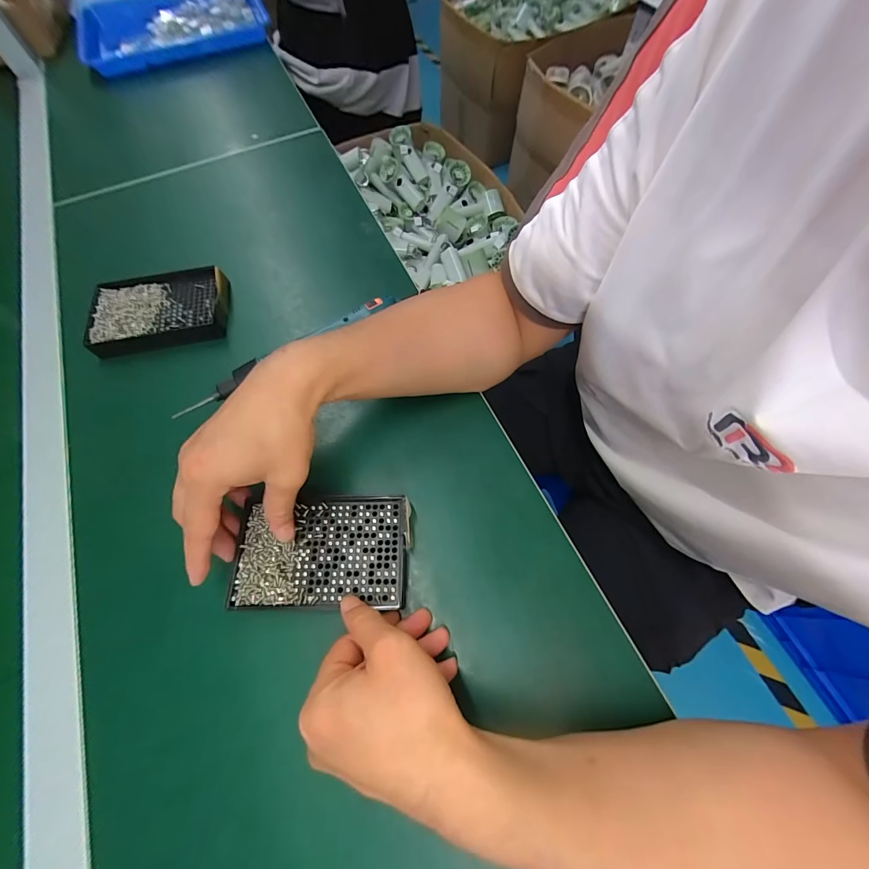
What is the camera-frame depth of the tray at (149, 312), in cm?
41.2
